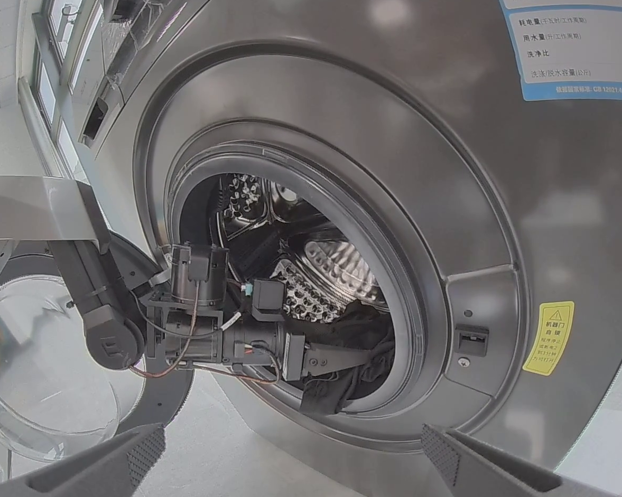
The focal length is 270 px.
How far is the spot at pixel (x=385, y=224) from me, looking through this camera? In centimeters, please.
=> 16.8 cm
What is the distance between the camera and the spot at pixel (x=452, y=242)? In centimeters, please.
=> 14.6 cm
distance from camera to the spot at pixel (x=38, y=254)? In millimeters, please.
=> 272 mm
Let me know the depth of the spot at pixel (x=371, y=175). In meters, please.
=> 0.158 m
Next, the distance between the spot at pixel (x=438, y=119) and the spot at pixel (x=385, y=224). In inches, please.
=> 2.7 in
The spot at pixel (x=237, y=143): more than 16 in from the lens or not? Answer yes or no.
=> no
